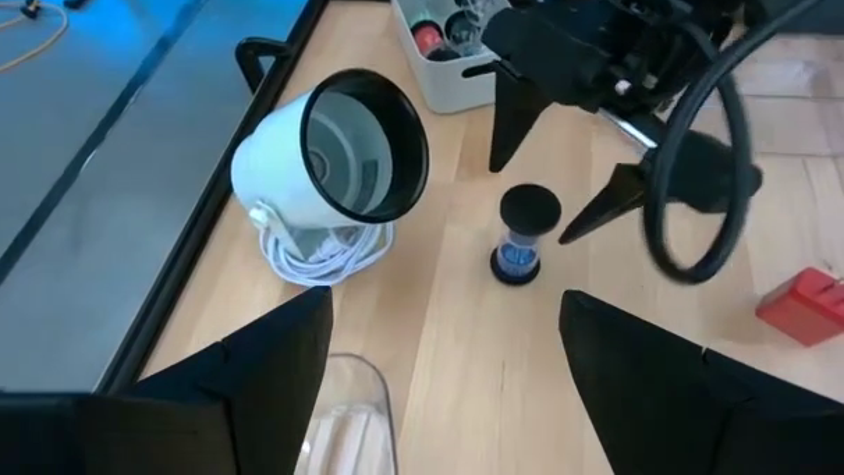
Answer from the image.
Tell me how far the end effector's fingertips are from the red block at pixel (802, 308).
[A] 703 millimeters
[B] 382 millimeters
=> B
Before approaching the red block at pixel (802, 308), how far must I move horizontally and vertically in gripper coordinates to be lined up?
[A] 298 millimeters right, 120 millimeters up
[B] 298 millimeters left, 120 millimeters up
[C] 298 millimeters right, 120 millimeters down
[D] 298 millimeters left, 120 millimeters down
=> C
